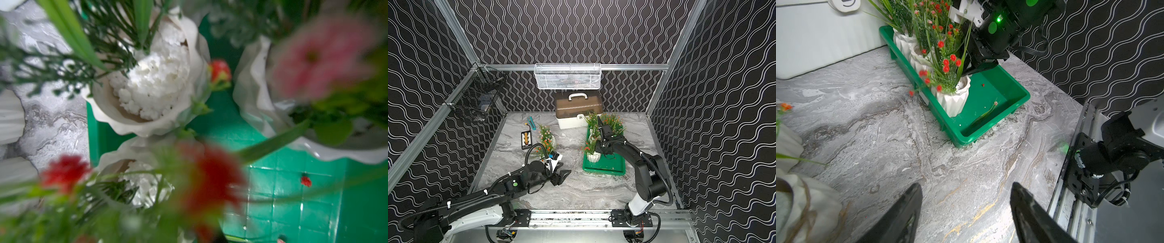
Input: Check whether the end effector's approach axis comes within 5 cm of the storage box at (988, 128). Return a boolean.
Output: false
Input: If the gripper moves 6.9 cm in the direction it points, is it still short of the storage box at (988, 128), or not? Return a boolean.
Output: true
